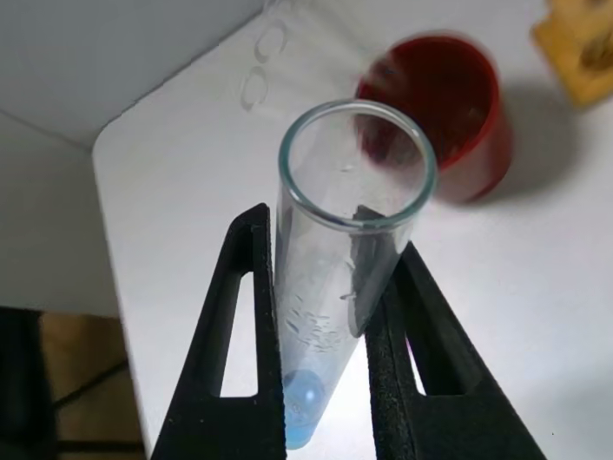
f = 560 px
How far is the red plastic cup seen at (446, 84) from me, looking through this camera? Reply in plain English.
It's about 13.4 inches away.

